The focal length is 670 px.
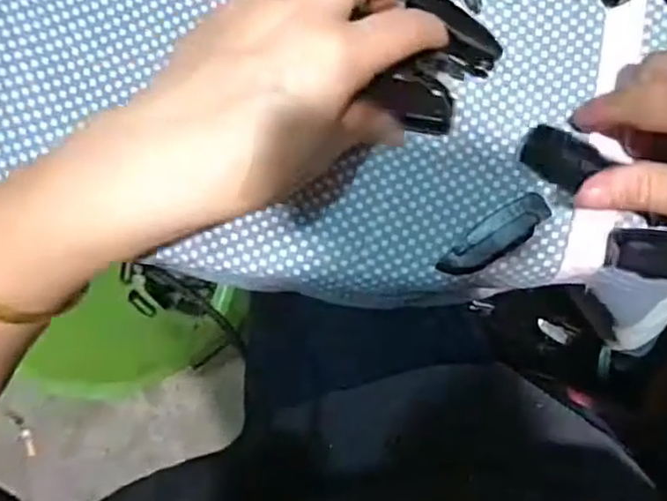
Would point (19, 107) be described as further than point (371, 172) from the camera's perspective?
Yes

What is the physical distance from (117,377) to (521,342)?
3.558ft

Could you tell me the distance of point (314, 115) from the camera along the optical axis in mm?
241

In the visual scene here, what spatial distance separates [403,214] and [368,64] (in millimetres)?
85

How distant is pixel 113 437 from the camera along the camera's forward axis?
1193mm

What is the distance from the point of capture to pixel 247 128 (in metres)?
0.241

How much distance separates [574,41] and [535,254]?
10.2 cm

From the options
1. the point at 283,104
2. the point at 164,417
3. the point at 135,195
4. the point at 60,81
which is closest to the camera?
the point at 283,104

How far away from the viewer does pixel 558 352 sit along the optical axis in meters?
0.837

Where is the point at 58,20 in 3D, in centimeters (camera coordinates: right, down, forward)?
(-12.2, -10.8, 35.1)

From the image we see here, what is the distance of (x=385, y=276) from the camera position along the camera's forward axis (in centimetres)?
31.2

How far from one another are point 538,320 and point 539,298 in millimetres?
30

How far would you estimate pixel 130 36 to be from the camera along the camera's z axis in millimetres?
344

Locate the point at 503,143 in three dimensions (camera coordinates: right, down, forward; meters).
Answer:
(0.080, -0.050, 0.301)

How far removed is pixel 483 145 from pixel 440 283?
67 millimetres

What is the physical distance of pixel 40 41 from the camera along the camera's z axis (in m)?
0.351

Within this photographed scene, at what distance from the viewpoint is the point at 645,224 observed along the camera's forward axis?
0.283 m

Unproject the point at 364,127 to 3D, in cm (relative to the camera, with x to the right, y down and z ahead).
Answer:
(1.6, -5.4, 29.6)

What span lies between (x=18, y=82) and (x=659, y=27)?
0.299 metres

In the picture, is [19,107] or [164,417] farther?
[164,417]

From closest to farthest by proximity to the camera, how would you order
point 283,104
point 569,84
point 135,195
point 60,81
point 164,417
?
point 283,104 → point 135,195 → point 569,84 → point 60,81 → point 164,417

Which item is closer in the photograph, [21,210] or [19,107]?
[21,210]

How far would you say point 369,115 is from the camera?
0.964ft
